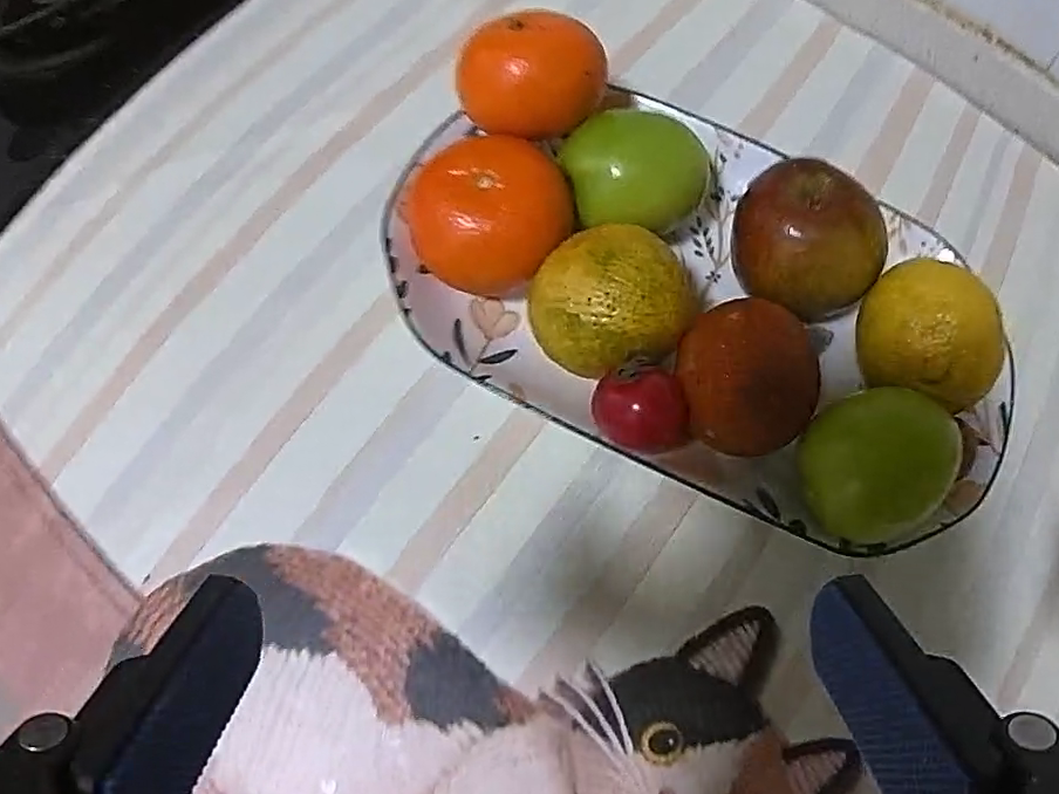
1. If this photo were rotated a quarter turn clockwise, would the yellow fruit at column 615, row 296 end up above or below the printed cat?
below
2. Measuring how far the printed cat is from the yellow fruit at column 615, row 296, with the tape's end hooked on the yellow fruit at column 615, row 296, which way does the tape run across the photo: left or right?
left
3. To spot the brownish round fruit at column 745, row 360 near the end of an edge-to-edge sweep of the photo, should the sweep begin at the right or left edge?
left
